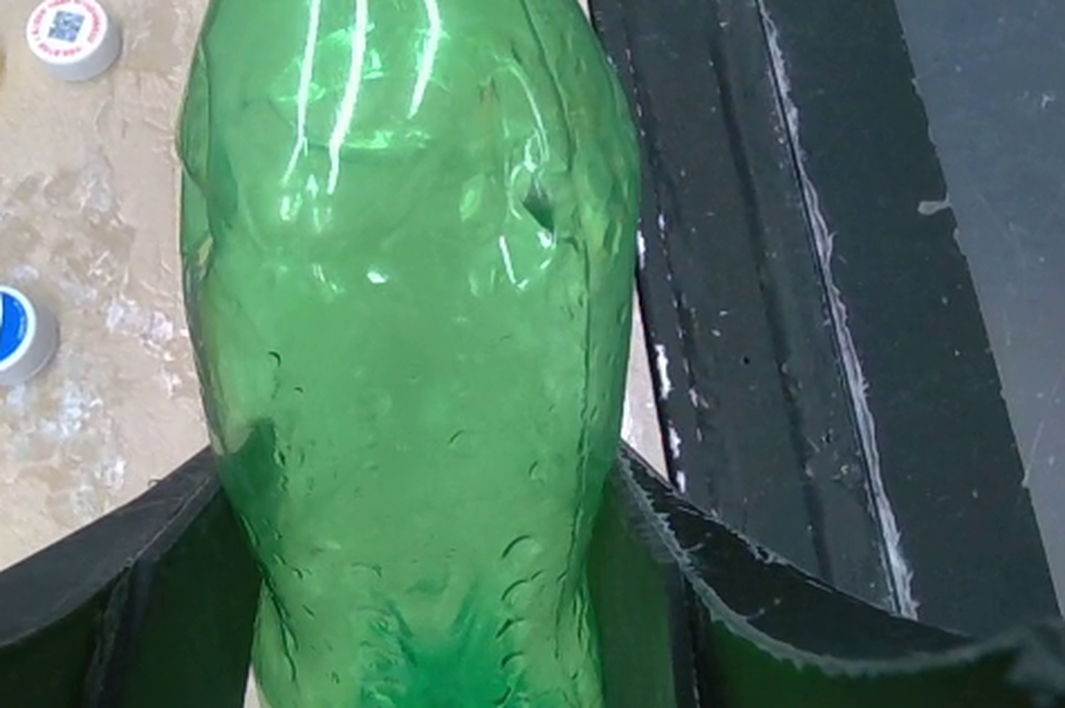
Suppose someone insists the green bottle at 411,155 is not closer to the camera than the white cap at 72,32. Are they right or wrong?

Wrong

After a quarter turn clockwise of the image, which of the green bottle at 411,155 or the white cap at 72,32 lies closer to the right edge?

The white cap

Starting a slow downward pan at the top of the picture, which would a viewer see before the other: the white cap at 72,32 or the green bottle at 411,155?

The white cap

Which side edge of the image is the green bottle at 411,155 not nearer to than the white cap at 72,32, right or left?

Left

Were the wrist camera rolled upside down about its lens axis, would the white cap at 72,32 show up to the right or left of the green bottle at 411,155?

Right

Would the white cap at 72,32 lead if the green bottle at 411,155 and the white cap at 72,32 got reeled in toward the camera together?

No

